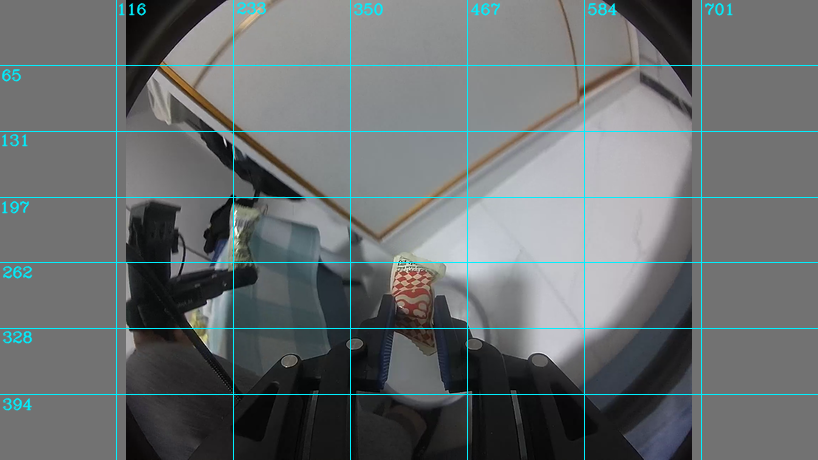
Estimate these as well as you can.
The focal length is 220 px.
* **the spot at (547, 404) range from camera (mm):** 43
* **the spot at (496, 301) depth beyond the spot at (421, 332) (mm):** 372
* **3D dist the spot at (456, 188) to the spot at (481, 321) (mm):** 332
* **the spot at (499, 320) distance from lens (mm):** 466
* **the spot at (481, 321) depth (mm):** 483
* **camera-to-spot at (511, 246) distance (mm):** 523
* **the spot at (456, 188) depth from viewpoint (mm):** 526
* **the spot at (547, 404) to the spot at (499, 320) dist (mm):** 471
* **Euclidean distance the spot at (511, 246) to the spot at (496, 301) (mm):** 146
